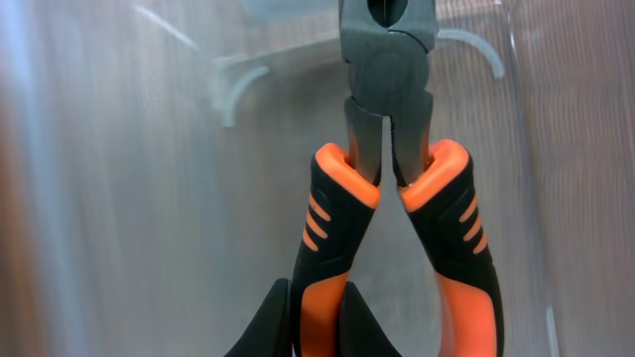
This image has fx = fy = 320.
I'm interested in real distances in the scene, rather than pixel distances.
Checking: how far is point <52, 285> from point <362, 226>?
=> 22.3 centimetres.
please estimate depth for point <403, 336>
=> 17.6 centimetres.
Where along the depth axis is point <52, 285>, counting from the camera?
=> 19.9 centimetres.
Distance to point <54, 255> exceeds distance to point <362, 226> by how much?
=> 12.4 centimetres.
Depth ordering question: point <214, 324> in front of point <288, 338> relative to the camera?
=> No.
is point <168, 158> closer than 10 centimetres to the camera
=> No.
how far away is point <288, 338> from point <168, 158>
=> 14.3 centimetres.
